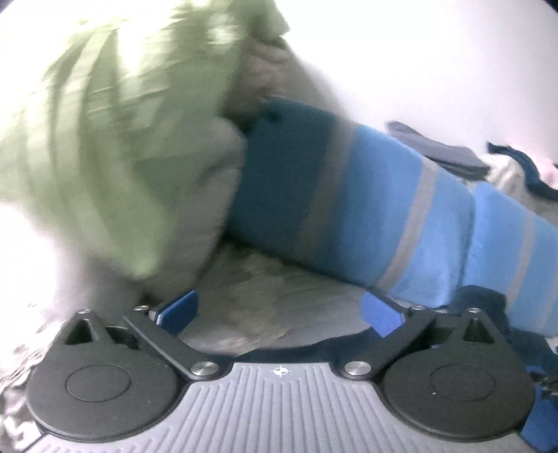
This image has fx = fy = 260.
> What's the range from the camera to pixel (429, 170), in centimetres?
49.0 centimetres.
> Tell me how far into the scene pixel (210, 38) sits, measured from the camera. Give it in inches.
8.6 inches.
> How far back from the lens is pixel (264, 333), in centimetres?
36.8 centimetres.
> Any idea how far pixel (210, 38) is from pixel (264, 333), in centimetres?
39.8 centimetres.
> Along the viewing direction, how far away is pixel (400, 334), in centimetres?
7.5 centimetres.
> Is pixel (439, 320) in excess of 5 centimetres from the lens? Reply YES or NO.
YES.
